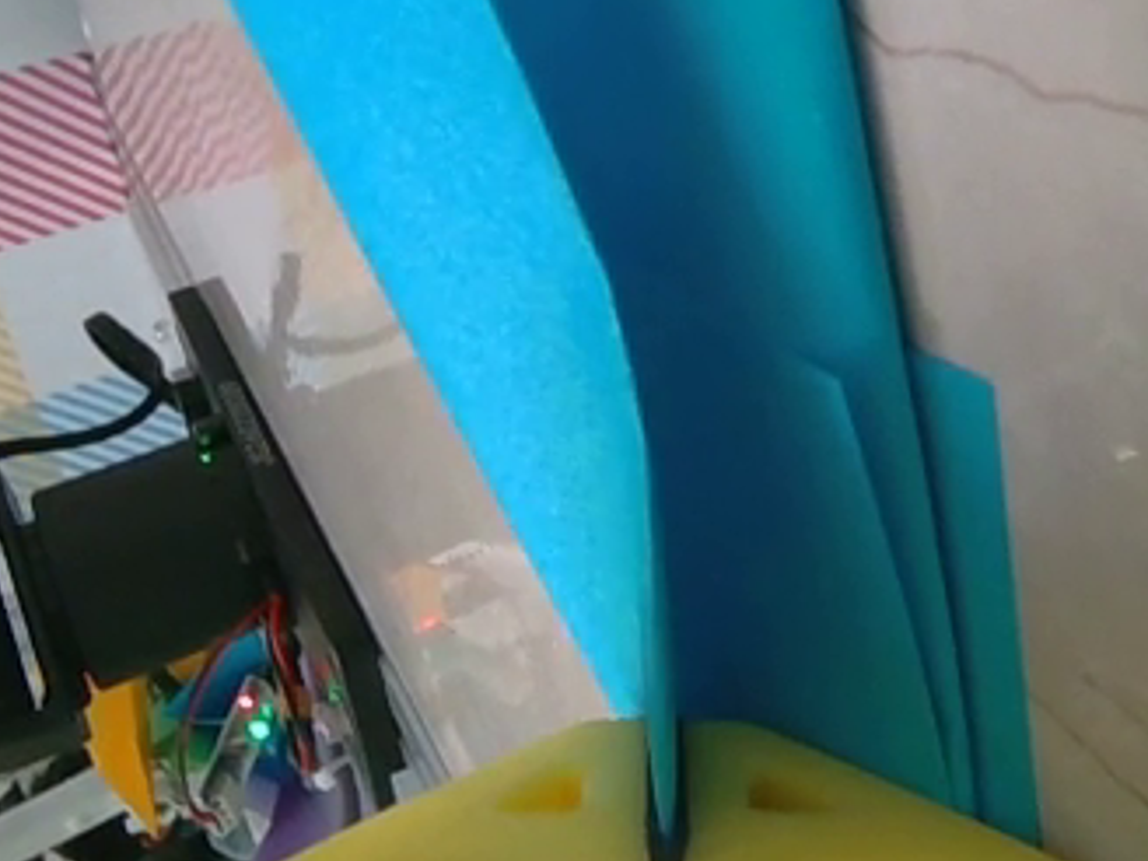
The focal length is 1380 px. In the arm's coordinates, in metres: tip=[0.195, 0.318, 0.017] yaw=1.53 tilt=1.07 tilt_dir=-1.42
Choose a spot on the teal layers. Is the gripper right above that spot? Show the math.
Teal layers: at (596, 134)
Going straight down, the gripper lands at: (813, 725)
Error right in the picture ~ -0.010 m
Error up in the picture ~ 0.047 m
Picture right, in the arm's axes = (cos(yaw), sin(yaw)) = (cos(1.53), sin(1.53)) = (0.041, 0.999)
Picture up, in the arm's axes = (-sin(yaw), cos(yaw)) = (-0.999, 0.041)
Move = error right * picture right + error up * picture up = -0.010 * (0.041, 0.999) + 0.047 * (-0.999, 0.041) = (-0.047, -0.008) m
Target = tip + move = (0.195, 0.318) + (-0.047, -0.008) = (0.148, 0.310) m
Length of the move = sqrt((-0.047)**2 + (-0.008)**2) = 0.048 m
Lined up (within 0.02 m)? 0.048 >= 0.02, so no
